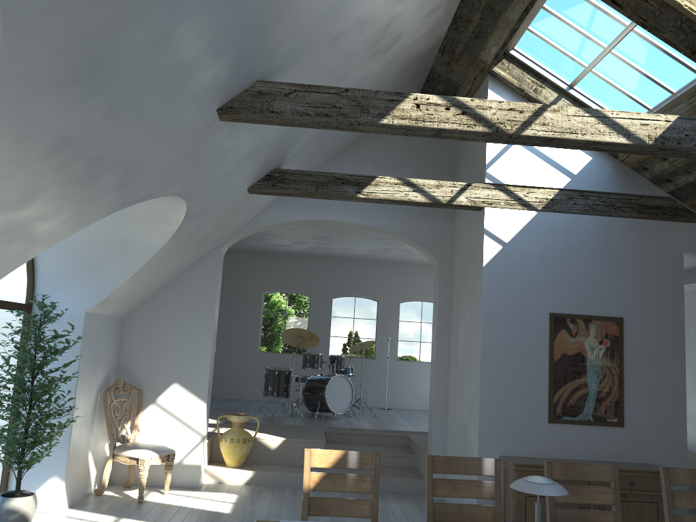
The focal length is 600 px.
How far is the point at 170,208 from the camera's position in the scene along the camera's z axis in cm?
516

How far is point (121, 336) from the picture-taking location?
6.80 m

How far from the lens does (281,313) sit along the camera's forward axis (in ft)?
40.0

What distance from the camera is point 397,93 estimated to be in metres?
4.02

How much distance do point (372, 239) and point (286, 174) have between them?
170 inches

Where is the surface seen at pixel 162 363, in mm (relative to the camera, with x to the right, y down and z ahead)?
(-2100, 1156, 6809)

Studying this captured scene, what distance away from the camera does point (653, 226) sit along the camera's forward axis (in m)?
6.07

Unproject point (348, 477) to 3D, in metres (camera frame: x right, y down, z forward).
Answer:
(0.00, 1.31, 3.65)

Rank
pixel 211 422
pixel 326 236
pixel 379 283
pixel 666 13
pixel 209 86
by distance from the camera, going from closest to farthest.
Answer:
pixel 209 86 < pixel 666 13 < pixel 211 422 < pixel 326 236 < pixel 379 283

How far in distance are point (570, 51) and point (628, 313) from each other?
258cm

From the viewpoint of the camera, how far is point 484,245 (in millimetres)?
5929

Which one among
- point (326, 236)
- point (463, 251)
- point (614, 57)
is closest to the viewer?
point (614, 57)

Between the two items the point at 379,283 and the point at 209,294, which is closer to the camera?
the point at 209,294

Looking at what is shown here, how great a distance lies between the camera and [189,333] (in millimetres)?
6872

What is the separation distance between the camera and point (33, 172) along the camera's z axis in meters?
3.08

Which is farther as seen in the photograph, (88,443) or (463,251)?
(463,251)

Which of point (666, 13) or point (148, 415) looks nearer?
point (666, 13)

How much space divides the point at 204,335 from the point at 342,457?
3.59 meters

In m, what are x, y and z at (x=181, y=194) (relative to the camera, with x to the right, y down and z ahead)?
(-1.32, -0.53, 4.78)

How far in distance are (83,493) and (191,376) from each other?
1548 mm

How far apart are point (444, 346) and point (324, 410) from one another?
131 inches

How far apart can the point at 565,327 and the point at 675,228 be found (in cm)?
156

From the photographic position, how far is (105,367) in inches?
250
